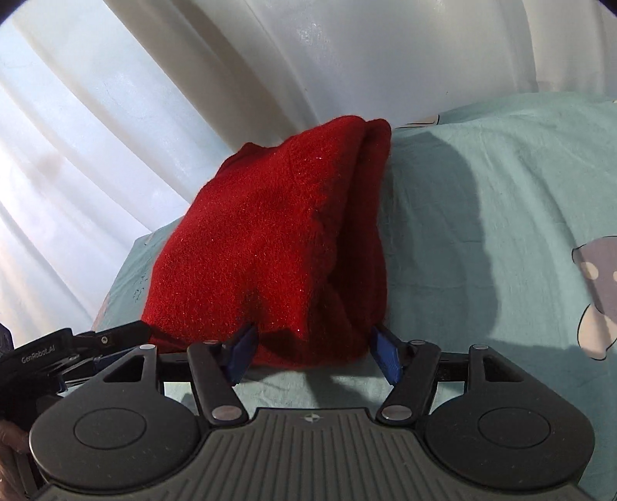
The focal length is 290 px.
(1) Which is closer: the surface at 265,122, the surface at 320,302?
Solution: The surface at 320,302
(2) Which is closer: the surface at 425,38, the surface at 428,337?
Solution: The surface at 428,337
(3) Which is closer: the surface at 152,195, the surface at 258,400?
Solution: The surface at 258,400
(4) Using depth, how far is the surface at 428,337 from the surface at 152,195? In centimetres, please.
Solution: 66.0 cm
